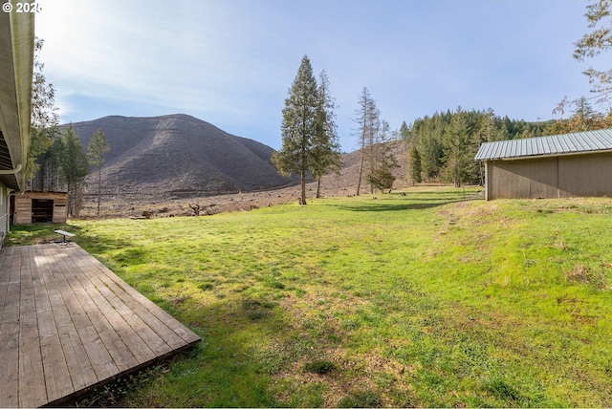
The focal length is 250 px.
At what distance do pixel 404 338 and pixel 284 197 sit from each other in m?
37.4

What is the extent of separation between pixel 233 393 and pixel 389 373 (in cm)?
185

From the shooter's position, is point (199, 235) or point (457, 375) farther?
point (199, 235)

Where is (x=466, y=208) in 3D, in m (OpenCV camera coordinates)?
(9.33, 0.25, 14.81)

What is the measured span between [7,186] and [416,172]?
5630 cm

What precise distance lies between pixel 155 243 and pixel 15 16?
10391 millimetres

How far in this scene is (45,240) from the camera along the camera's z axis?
11.4 meters

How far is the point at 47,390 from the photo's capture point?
2.43 meters

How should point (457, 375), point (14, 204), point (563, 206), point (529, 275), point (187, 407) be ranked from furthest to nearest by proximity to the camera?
1. point (14, 204)
2. point (563, 206)
3. point (529, 275)
4. point (457, 375)
5. point (187, 407)

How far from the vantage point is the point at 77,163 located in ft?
125

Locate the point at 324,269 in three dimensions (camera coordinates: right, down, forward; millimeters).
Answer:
(545, 1887, 7434)

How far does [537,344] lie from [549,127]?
65.2 meters

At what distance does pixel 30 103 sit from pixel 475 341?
21.3 feet

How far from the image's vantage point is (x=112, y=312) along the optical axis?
4098 millimetres

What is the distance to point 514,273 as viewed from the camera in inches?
219

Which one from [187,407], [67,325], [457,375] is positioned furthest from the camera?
[67,325]

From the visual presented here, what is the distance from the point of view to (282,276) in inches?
268

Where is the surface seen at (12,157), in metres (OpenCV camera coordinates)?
(-6.02, -0.97, 5.22)

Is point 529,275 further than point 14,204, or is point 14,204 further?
point 14,204

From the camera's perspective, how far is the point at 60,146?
38.0m

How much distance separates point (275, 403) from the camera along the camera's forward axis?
2615mm

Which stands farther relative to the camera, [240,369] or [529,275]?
[529,275]

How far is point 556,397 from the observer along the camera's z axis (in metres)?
2.70
